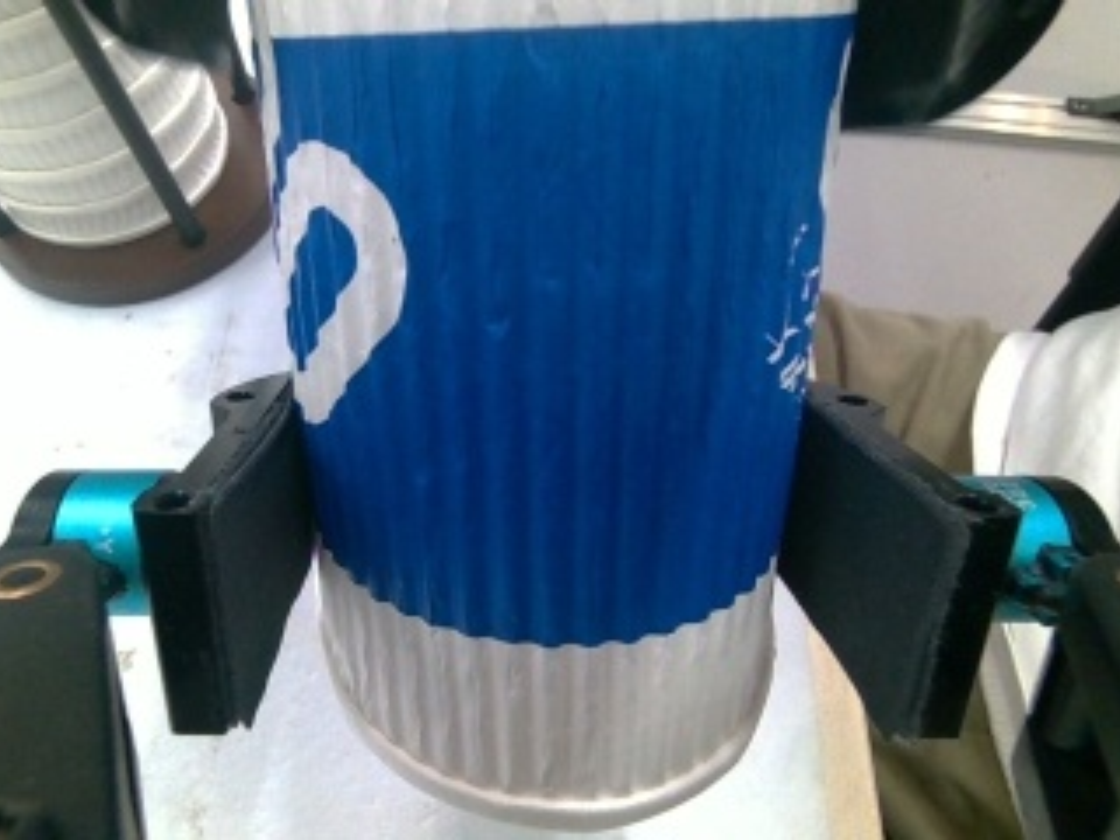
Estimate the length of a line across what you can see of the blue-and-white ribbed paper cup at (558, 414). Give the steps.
Real size ≈ 4.8 cm
Opposite edges: (306, 414), (796, 414)
Apparent size = 796 - 306 = 490 px
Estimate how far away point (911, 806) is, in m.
0.248
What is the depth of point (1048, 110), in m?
1.058
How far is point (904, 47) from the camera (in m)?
0.068
